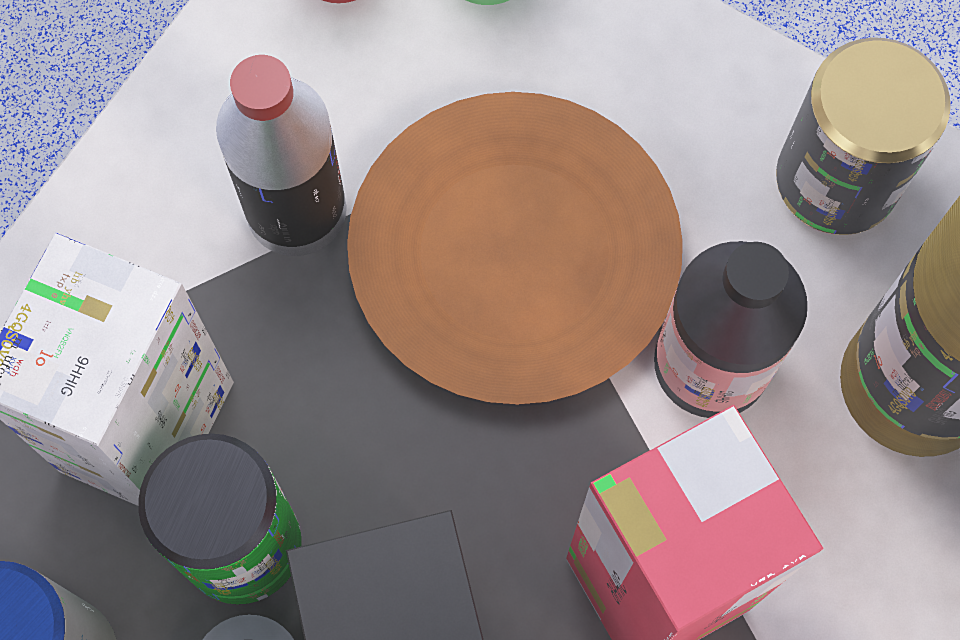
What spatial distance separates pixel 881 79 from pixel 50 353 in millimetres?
450

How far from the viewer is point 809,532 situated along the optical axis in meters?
0.66

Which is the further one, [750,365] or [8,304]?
[8,304]

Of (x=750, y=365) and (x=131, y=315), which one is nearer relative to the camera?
(x=131, y=315)

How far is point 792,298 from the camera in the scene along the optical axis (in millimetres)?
769

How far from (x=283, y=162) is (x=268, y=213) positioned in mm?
60

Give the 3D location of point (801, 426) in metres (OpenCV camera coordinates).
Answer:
(0.182, 0.060, 0.871)

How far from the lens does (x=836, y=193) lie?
2.805 feet

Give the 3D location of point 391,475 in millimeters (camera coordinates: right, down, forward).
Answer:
(-50, 87, 861)

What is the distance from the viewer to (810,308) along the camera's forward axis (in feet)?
2.93

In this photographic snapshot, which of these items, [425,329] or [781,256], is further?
[425,329]

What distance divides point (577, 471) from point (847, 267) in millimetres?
202

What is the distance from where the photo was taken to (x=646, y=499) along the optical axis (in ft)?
2.17

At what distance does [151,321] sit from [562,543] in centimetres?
26.9

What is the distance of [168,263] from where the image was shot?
0.90 meters

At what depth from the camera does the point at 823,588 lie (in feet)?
2.76

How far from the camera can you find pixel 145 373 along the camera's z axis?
721 millimetres
